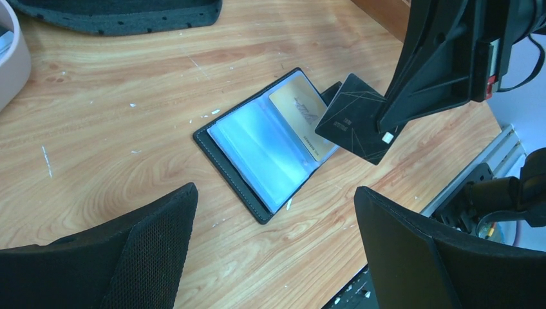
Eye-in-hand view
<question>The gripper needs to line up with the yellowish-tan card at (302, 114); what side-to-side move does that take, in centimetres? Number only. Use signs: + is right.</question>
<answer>2.5</answer>
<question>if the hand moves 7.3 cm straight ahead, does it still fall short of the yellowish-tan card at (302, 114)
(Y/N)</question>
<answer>Y</answer>
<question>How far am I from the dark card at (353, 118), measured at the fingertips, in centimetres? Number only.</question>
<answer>11.6</answer>
